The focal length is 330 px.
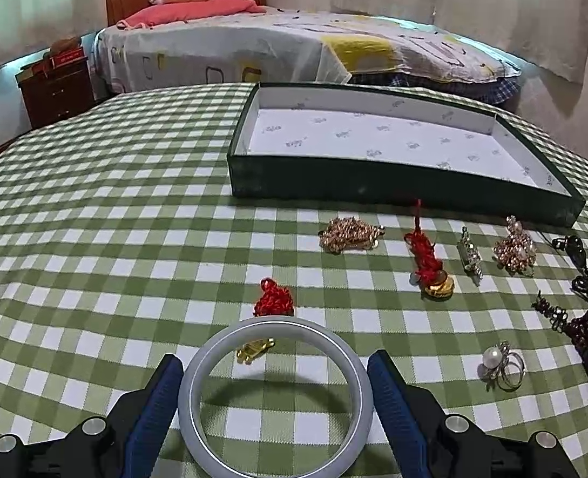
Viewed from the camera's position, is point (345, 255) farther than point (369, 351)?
Yes

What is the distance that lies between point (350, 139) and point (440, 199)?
0.128 m

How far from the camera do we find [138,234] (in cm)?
21.2

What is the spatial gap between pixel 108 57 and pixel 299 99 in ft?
6.059

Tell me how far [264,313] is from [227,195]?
11.9 centimetres

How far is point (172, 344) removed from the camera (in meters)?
0.150

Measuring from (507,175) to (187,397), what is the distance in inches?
14.53

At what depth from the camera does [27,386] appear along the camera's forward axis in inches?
4.66

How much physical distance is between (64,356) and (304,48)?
0.678 m

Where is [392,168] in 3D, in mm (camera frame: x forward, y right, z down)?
(223, 70, -50)

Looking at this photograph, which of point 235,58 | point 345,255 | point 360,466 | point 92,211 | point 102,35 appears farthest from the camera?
point 102,35

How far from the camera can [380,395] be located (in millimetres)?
93

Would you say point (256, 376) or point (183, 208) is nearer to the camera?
point (256, 376)

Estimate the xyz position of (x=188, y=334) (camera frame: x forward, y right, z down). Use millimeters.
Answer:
(155, -53, 47)

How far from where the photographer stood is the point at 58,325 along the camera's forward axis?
0.493 feet

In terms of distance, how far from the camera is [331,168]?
8.88 inches

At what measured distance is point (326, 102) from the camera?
392 millimetres

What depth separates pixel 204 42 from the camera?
84.4 cm

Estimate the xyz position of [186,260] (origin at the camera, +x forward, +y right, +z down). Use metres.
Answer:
(0.194, -0.066, 0.012)

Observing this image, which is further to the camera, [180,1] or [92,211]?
[180,1]

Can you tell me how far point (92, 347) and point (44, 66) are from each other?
2.177m

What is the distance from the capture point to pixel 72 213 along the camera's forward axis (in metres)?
0.230

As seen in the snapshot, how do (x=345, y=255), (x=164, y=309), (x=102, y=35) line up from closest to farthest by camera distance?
(x=164, y=309) → (x=345, y=255) → (x=102, y=35)
